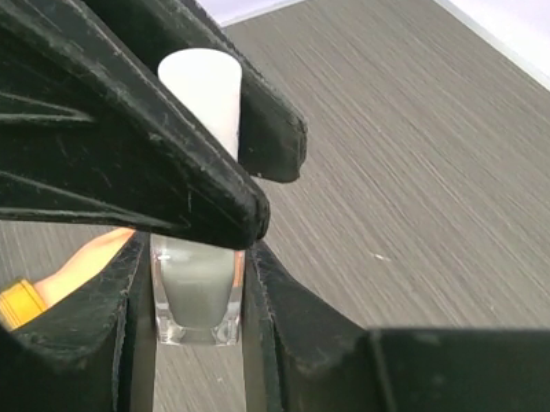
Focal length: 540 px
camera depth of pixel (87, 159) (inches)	4.0
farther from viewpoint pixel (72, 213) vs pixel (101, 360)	pixel (72, 213)
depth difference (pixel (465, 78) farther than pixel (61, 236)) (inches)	6.2
